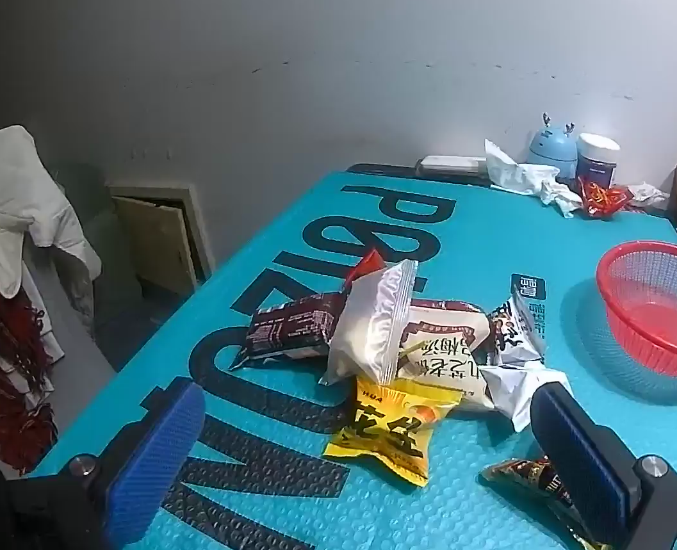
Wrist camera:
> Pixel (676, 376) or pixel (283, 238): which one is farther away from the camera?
pixel (283, 238)
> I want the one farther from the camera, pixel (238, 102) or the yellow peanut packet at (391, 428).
pixel (238, 102)
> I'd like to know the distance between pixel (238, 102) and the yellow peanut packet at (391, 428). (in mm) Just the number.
749
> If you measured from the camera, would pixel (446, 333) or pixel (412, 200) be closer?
pixel (446, 333)
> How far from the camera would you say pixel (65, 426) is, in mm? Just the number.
588
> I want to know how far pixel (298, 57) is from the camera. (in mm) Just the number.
662
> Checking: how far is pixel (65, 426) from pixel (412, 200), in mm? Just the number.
759
